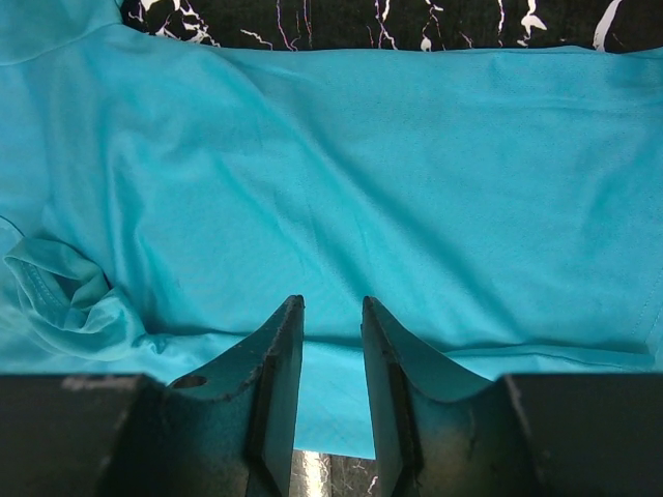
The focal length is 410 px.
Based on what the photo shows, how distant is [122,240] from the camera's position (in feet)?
0.98

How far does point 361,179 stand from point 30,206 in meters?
0.26

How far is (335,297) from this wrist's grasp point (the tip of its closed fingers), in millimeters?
146

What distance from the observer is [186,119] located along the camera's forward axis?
266 millimetres

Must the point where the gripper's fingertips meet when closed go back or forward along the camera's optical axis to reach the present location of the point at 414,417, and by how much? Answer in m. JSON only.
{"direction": "back", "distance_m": 0.096}

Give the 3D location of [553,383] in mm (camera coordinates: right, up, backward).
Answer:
(18, -11, -34)

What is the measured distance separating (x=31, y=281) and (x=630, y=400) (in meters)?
0.37

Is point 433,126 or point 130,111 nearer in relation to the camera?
point 433,126

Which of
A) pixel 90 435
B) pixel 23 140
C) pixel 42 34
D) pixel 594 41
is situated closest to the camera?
pixel 90 435

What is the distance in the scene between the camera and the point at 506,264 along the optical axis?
26.6 centimetres

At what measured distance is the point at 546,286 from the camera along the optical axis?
0.872ft

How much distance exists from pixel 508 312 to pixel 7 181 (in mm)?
388

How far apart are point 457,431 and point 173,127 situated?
0.28 m

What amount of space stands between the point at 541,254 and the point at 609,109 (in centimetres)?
9.1

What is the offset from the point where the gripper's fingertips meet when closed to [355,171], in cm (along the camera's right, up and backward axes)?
(1.5, 7.2, -11.1)

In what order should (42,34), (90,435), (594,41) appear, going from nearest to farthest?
(90,435)
(594,41)
(42,34)

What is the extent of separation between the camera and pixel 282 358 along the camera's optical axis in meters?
0.09

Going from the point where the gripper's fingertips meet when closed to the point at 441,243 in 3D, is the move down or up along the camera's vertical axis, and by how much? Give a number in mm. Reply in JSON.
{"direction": "up", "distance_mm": 25}

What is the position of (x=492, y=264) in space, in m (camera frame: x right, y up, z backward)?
(0.104, -0.008, -0.267)

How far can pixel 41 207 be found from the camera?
12.29 inches

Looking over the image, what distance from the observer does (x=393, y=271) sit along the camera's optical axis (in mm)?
279

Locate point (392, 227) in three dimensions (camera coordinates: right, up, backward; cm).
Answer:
(3.7, 1.7, -26.9)

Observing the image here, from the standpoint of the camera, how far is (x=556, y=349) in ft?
0.90

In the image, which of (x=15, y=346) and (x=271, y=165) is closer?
(x=271, y=165)

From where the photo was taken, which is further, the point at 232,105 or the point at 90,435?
the point at 232,105

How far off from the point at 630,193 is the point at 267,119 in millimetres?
224

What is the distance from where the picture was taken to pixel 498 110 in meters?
0.24
